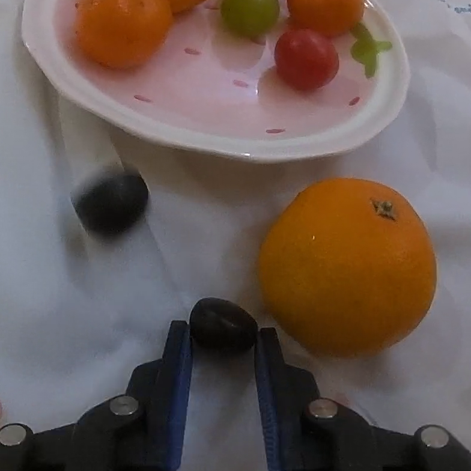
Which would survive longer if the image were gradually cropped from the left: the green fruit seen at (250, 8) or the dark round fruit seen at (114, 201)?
the green fruit
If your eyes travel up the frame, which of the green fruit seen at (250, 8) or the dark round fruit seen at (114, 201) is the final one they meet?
the green fruit
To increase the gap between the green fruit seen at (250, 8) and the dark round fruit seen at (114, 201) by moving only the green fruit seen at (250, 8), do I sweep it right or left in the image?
right
